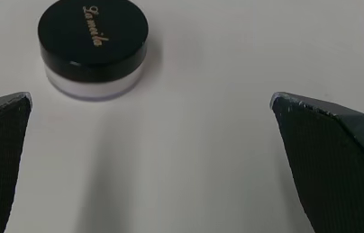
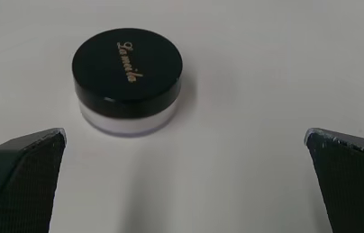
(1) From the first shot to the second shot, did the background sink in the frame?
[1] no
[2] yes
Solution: [2]
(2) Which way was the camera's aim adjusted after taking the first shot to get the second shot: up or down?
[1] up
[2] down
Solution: [1]
